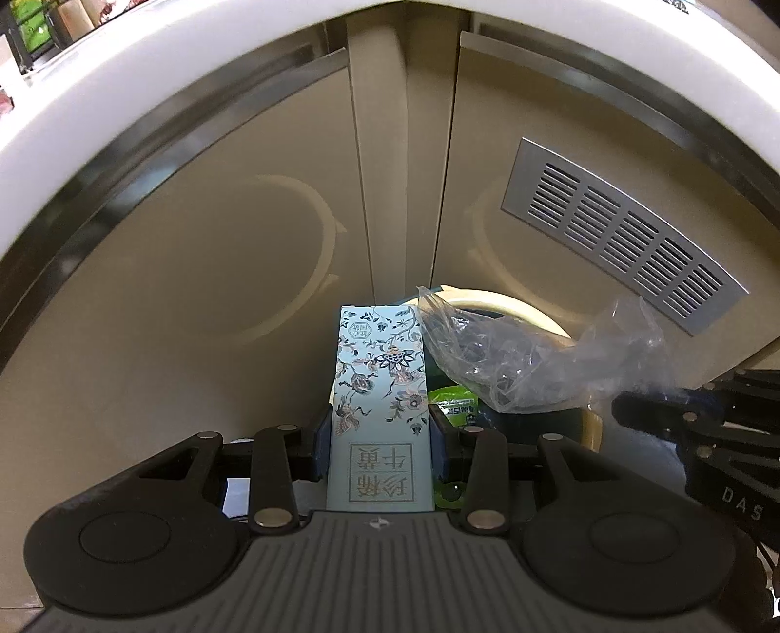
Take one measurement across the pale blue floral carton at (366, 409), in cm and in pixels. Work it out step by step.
Real size: about 3.8 cm
Opposite edges: (332, 410), (427, 408)
Apparent size = sqrt((427 - 332)^2 + (410 - 408)^2) = 95 px
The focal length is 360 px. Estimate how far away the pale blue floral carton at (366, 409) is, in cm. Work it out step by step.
Distance = focal length * real size / apparent size = 360 * 3.8 / 95 = 14.4 cm
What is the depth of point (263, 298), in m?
0.268
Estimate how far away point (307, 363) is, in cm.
39.6
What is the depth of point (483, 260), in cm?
38.6
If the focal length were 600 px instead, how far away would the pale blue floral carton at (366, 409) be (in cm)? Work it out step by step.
Distance = focal length * real size / apparent size = 600 * 3.8 / 95 = 24.0 cm
